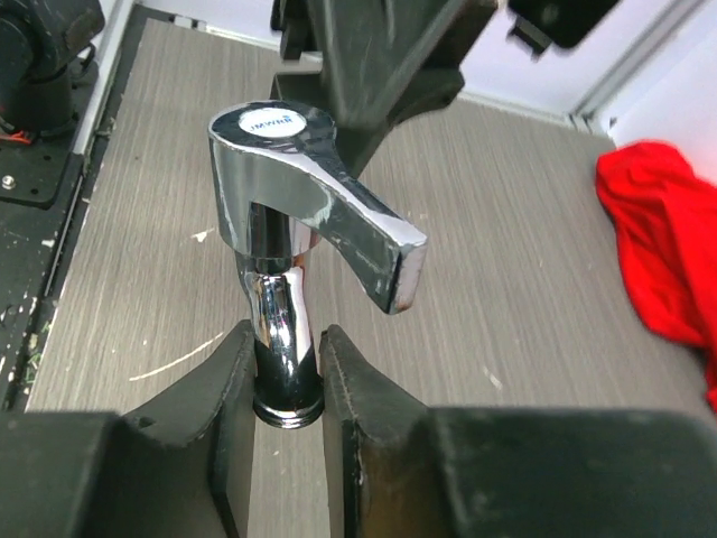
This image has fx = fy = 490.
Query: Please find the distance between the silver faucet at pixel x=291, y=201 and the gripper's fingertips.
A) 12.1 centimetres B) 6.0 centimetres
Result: B
